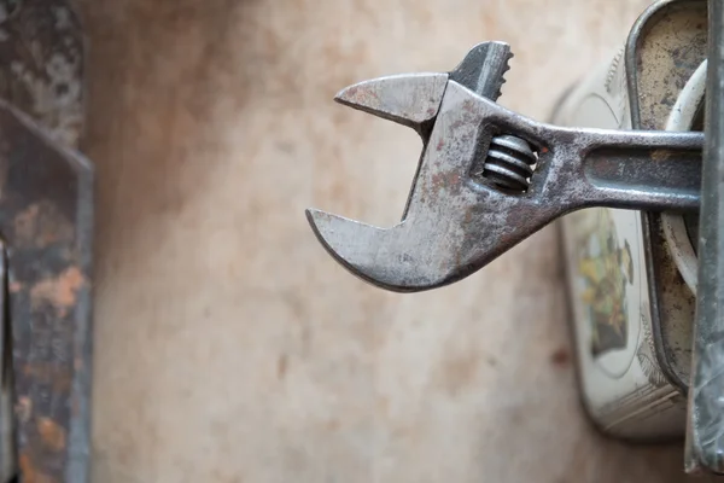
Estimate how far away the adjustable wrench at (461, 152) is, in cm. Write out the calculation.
Edge pixels: (323, 247), (697, 132)
Real span across the line of sight ≈ 9.0 cm
Apparent span = √((697 − 323)² + (247 − 132)²) = 391 px
Focal length ≈ 1550 px
Distance = focal length × real span / apparent span = 1550 × 9.0 / 391 = 35.7 cm
